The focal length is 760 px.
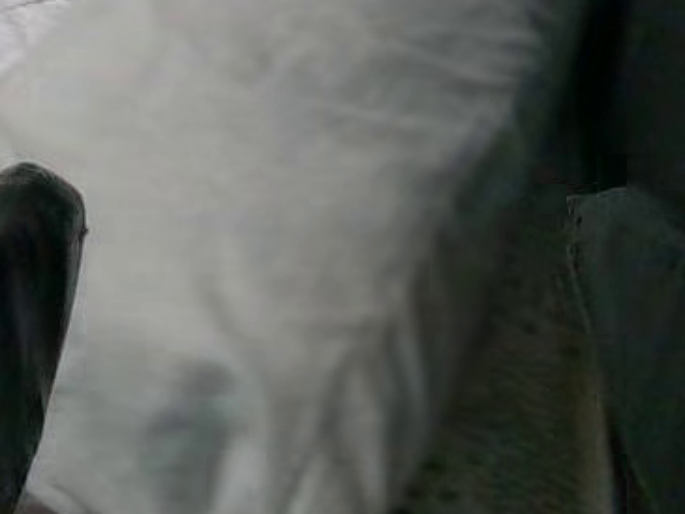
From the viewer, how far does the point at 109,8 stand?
1.395 ft

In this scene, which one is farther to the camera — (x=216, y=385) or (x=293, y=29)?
(x=293, y=29)

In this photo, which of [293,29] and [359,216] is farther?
[293,29]

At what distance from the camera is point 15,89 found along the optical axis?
0.384m

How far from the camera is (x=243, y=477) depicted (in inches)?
10.37

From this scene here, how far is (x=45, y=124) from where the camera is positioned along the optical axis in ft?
1.166

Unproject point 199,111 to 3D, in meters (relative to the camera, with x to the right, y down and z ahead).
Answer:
(-0.066, -0.068, 0.347)

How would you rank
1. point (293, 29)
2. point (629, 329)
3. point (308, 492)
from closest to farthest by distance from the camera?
1. point (629, 329)
2. point (308, 492)
3. point (293, 29)

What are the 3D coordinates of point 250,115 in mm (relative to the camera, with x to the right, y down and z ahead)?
(-42, -64, 340)

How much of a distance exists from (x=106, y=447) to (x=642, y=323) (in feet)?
0.814

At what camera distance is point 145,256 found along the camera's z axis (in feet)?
0.988

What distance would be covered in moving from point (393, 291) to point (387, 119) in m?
0.086

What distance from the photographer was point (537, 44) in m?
0.437

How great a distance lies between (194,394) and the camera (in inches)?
10.71

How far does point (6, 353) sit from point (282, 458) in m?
0.193

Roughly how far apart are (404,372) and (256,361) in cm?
5.4

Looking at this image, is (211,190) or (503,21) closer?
(211,190)

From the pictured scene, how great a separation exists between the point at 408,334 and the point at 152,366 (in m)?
0.095

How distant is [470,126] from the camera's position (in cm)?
36.3

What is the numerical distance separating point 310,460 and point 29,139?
20.7 cm

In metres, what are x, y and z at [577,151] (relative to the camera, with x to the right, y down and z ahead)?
(0.151, -0.070, 0.507)

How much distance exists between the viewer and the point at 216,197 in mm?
314

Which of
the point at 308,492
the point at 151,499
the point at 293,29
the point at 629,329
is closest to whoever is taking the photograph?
the point at 629,329
